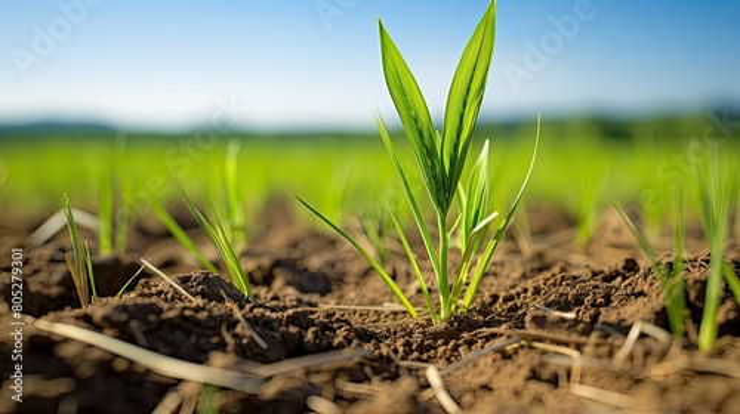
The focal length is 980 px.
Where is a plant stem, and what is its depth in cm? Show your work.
Location: (443, 266)
Opposite edges: (440, 212), (444, 318)
Span in the image = sqrt((444 - 440)**2 + (318 - 212)**2) = 106 px
Physical span ~ 5.3 cm
Depth = focal length * physical span / span in the image = 980 * 5.3 / 106 = 49.0 cm
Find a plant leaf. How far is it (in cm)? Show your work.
Location: (500, 228)
Opposite edges: (463, 308), (540, 116)
Span in the image = sqrt((540 - 463)**2 + (308 - 116)**2) = 207 px
Physical span ~ 10.3 cm
Depth = focal length * physical span / span in the image = 980 * 10.3 / 207 = 48.8 cm
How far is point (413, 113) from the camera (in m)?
0.478
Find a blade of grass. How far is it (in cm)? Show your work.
Location: (715, 244)
Opposite edges: (711, 349), (714, 148)
Span in the image = sqrt((714 - 711)**2 + (349 - 148)**2) = 201 px
Physical span ~ 8.6 cm
Depth = focal length * physical span / span in the image = 980 * 8.6 / 201 = 41.9 cm
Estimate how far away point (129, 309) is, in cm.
42.8
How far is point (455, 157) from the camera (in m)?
0.477
